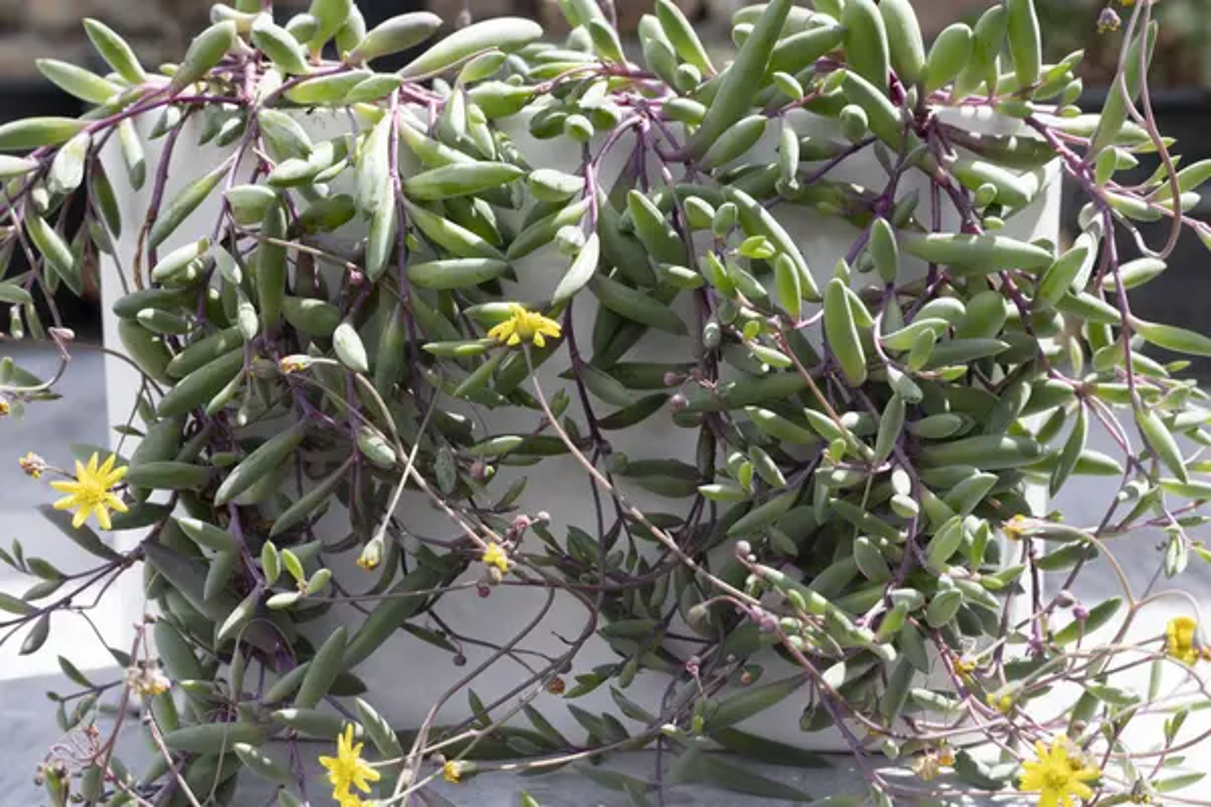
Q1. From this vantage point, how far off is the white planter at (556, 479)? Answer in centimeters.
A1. 42 cm.

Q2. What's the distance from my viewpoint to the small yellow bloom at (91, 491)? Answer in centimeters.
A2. I'd estimate 37 cm.

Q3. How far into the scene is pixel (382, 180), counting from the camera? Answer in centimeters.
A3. The camera is 38 cm from pixel (382, 180).

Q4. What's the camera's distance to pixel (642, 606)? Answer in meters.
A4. It's roughly 0.41 m from the lens.

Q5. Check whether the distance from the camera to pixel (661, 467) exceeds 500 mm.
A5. No

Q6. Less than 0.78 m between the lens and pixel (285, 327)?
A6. Yes

